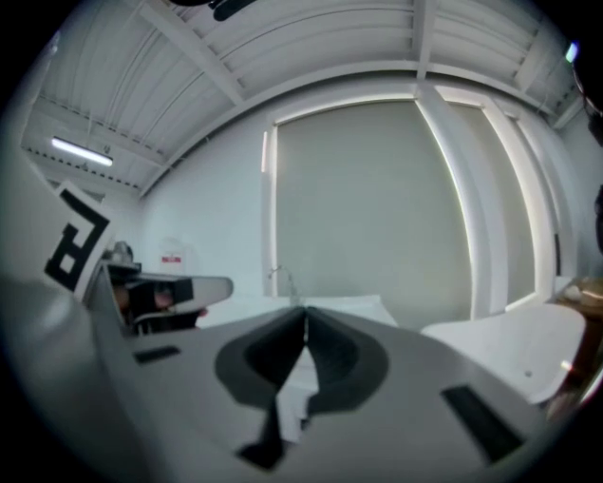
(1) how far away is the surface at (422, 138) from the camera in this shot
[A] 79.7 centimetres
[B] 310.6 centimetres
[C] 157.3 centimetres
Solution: A
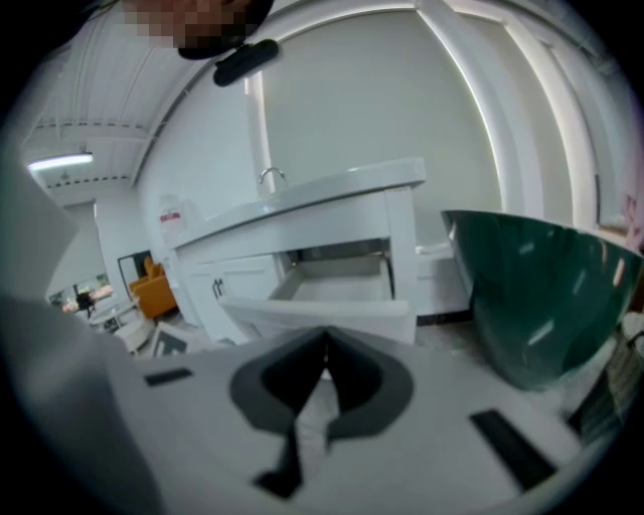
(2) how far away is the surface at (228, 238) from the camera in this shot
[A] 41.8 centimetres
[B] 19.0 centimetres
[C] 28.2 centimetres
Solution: A
